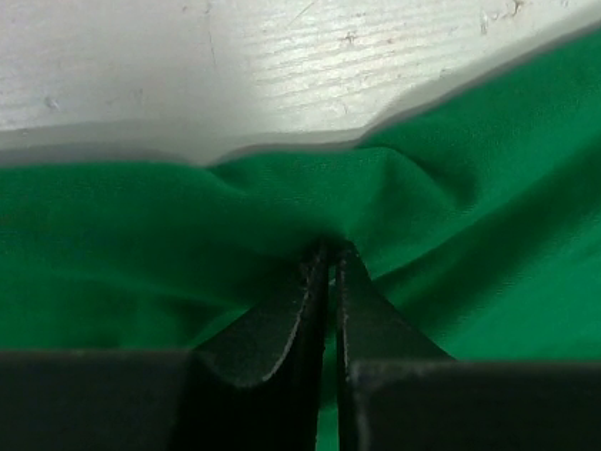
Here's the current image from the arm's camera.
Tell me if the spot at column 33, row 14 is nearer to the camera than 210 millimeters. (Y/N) Y.
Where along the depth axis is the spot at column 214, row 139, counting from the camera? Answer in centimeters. It's roughly 12.5 centimeters from the lens.
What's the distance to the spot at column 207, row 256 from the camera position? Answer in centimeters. Depth: 14.1 centimeters.
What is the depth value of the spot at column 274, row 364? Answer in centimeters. Somewhere near 7.3 centimeters.
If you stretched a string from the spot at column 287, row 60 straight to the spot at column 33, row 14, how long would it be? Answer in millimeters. The distance is about 48 millimeters.
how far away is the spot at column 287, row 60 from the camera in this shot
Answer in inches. 4.7 inches or so.
